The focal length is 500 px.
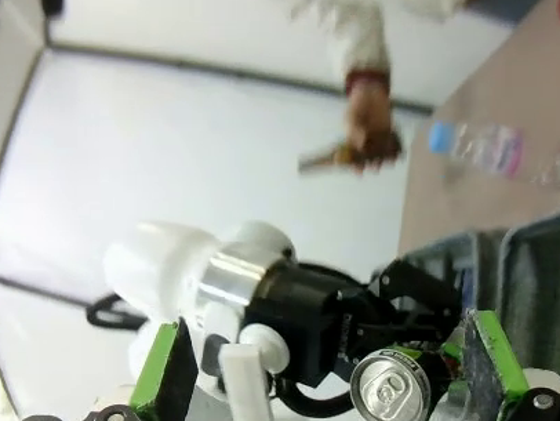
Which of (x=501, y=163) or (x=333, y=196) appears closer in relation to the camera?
(x=501, y=163)

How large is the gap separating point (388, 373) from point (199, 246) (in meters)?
0.210

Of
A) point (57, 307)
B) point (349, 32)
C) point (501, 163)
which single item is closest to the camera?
point (501, 163)

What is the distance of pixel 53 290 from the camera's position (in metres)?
1.547

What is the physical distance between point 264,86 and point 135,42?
0.501 metres

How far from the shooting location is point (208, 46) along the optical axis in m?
1.685

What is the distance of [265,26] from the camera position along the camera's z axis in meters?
1.582

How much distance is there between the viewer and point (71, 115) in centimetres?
168.5

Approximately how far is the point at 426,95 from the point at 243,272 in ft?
5.302

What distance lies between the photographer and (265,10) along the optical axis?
1.520 metres

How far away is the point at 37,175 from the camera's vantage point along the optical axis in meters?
1.628

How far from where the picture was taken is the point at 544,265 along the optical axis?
1.485 feet

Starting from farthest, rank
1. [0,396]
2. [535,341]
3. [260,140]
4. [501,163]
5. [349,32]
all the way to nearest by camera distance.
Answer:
[0,396] → [260,140] → [349,32] → [501,163] → [535,341]

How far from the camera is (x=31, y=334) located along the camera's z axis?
1577mm

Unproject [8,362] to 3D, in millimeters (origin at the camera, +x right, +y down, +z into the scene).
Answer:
(-1016, 572, 1639)

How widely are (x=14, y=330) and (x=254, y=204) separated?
3.177ft

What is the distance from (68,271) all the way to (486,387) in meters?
1.646

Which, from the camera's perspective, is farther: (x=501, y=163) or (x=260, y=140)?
(x=260, y=140)

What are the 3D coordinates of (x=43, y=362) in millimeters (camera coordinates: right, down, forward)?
(-847, 545, 1611)

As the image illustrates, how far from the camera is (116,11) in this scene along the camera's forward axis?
5.244 ft

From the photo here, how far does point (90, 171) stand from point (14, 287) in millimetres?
478

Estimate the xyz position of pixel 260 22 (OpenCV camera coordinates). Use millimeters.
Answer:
(-71, -613, 1571)

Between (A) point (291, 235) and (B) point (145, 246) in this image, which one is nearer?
(B) point (145, 246)
